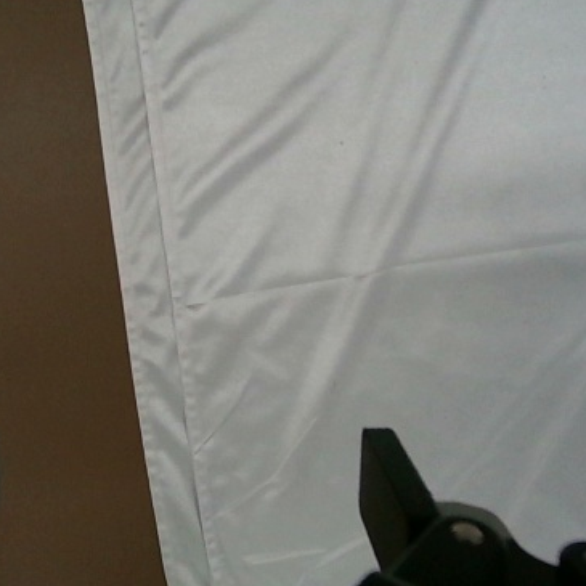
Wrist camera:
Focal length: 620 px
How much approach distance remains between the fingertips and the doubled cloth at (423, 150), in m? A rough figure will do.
0.37 m or so.
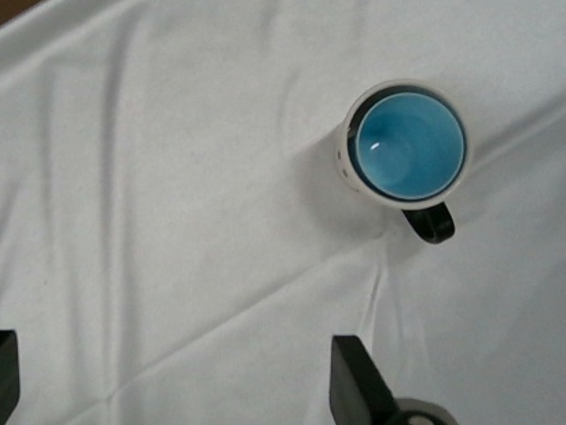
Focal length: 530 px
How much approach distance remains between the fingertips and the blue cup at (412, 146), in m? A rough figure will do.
0.29 m or so.
